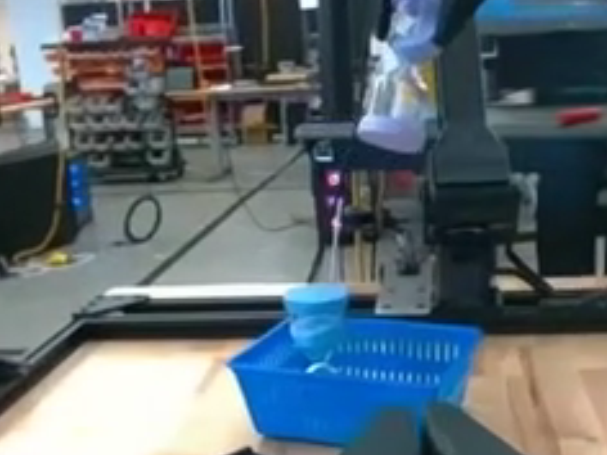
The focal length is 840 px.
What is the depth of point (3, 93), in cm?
516.7
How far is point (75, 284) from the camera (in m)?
4.062
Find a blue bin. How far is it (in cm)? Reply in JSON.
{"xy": [389, 358], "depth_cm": 63.1}
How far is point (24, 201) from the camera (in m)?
4.399
